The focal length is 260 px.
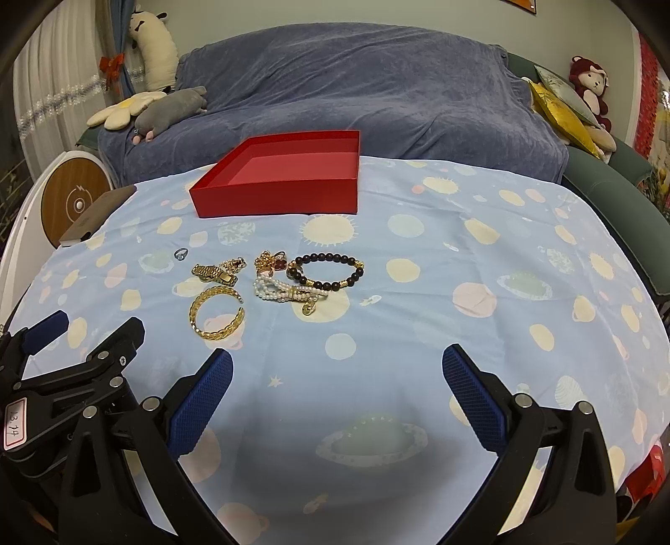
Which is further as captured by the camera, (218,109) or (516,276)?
(218,109)

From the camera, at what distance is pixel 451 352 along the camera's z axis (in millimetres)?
102

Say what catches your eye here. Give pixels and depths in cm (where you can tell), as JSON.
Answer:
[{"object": "pearl bracelet", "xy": [285, 294]}, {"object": "empty red box", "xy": [277, 201], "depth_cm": 32.2}, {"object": "silver ring", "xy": [181, 253]}, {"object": "gold open bangle", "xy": [218, 312]}, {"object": "brown notebook", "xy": [96, 218]}, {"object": "light blue planet-print cloth", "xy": [461, 273], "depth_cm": 25.0}]

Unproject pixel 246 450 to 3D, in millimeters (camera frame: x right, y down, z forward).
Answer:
(-61, 123, 139)

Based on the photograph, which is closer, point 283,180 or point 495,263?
point 495,263

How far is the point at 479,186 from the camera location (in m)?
0.390

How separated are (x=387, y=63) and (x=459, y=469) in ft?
4.705

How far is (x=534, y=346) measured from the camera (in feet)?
0.588

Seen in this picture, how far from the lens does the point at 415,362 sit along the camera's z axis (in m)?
0.186

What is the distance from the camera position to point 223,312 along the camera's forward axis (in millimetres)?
226

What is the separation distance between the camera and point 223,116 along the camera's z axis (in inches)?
35.96

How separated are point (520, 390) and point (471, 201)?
0.293 meters

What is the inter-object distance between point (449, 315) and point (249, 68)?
1559 millimetres

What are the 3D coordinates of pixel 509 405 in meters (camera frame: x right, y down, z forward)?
(0.056, 0.043, 0.061)

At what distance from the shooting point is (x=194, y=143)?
32.87 inches

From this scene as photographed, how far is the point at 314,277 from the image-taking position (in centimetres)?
25.5

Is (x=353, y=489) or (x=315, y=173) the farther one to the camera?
(x=315, y=173)

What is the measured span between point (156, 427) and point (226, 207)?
12.85 inches
